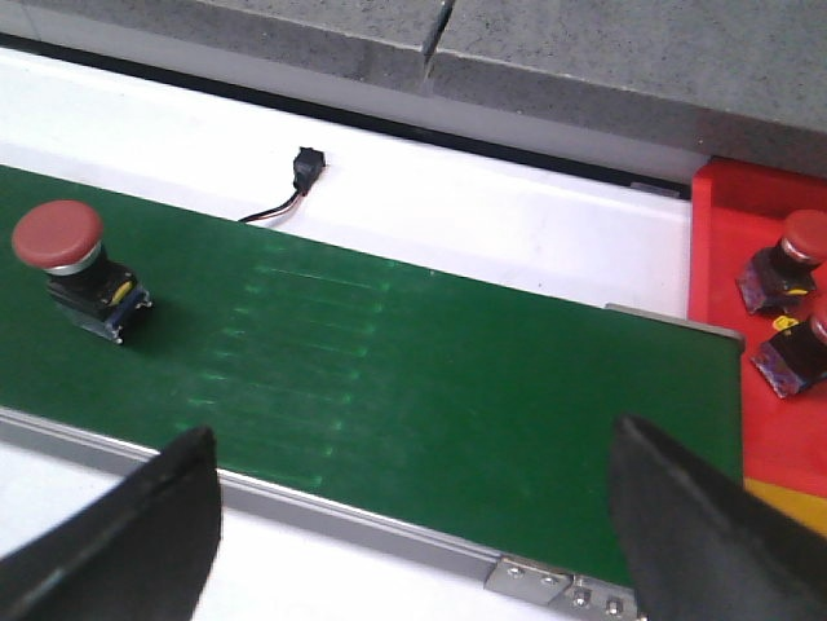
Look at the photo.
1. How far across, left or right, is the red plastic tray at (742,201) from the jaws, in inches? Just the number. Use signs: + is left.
-9.8
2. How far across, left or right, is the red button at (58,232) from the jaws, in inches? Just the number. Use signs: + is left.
6.2
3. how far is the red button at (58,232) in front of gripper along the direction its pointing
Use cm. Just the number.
17.8
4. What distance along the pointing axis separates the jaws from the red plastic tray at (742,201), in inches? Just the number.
14.7
